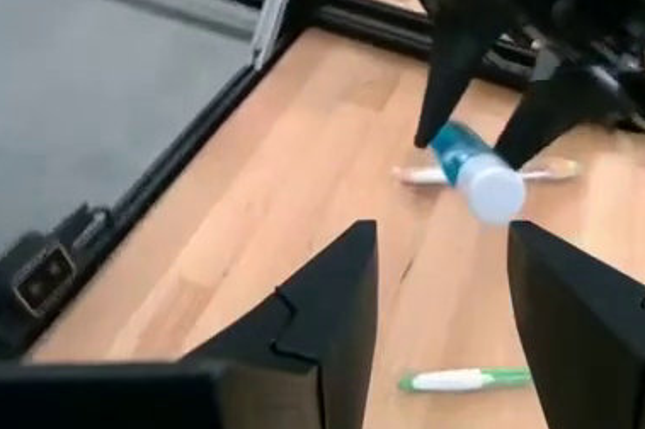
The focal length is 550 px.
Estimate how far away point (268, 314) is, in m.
0.07
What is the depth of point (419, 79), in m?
0.66
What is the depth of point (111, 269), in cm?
44.8
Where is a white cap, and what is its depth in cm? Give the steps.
Location: (489, 181)
Edge pixels: (471, 208), (511, 168)
Size in pixels = √((511 - 471)² + (208 - 168)²) = 57 px
Real size ≈ 2.1 cm
Distance = focal length × real size / size in pixels = 550 × 2.1 / 57 = 20.3 cm
